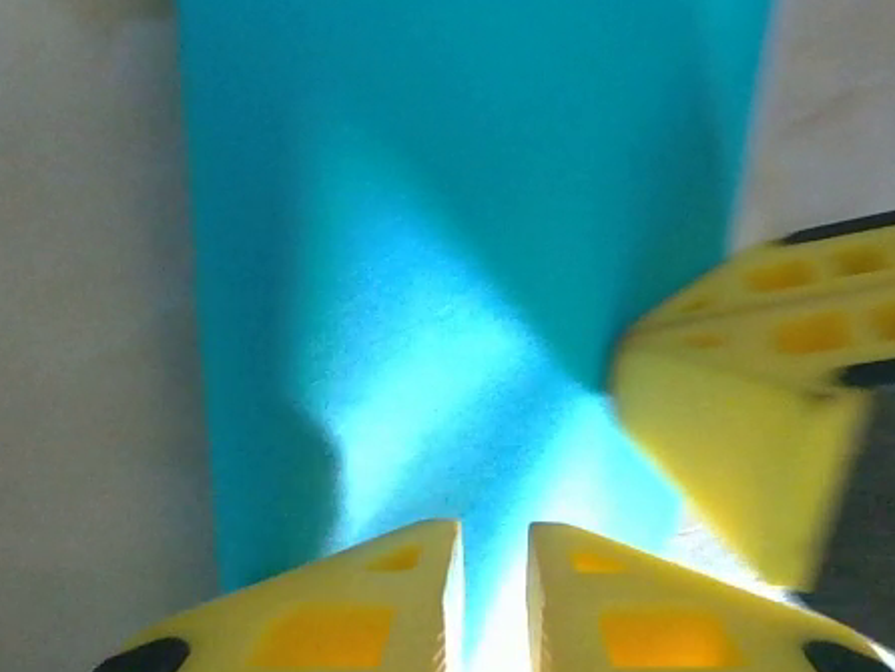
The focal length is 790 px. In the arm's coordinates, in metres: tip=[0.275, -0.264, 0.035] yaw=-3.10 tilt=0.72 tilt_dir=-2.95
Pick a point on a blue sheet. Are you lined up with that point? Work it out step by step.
Blue sheet: pixel (476, 5)
Spot straight below the gripper: (405, 487)
Offset right in the picture: about 0.011 m
Offset up in the picture: about 0.062 m
Picture right, in the arm's axes = (cos(yaw), sin(yaw)) = (cos(-3.10), sin(-3.10)) = (-0.999, -0.042)
Picture up, in the arm's axes = (-sin(yaw), cos(yaw)) = (0.042, -0.999)
Move = offset right * picture right + offset up * picture up = 0.011 * (-0.999, -0.042) + 0.062 * (0.042, -0.999) = (-0.008, -0.062) m
Target = tip + move = (0.275, -0.264) + (-0.008, -0.062) = (0.267, -0.326) m
Length of the move = sqrt((-0.008)^2 + (-0.062)^2) = 0.063 m
Lined up (within 0.02 m)? 0.063 >= 0.02, so no
